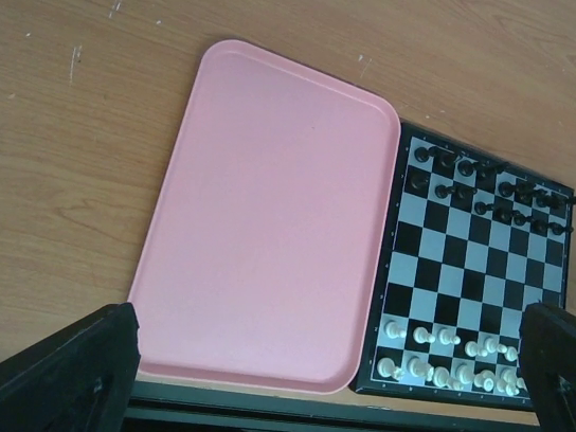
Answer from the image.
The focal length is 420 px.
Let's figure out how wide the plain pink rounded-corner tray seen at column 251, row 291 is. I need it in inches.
9 in
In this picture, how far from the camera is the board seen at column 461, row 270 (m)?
0.46 m
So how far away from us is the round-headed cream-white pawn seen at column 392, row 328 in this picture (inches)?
16 in
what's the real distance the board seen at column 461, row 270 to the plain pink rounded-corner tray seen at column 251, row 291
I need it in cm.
23 cm
